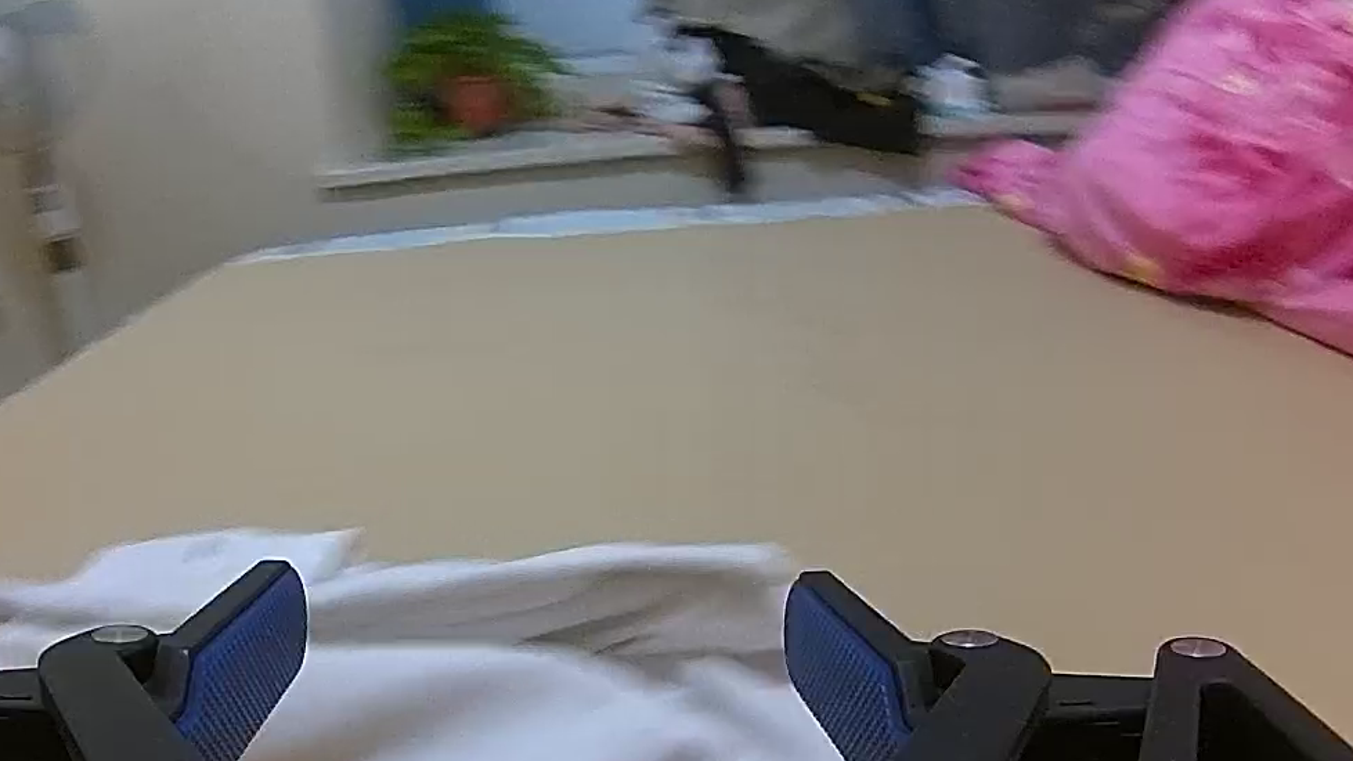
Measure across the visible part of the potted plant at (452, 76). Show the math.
Actual size ≈ 40.8 cm
Edges: (390, 85), (560, 61)
Size in pixels = √((560 - 390)² + (85 - 61)²) = 172 px
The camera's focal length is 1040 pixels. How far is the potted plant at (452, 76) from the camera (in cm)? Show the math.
Depth = focal length × actual size / size in pixels = 1040 × 40.8 / 172 = 246.7 cm
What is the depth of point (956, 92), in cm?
199.5
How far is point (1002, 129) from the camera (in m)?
1.890
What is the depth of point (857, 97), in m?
2.004
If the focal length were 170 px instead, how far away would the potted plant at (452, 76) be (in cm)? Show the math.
Depth = focal length × actual size / size in pixels = 170 × 40.8 / 172 = 40.3 cm
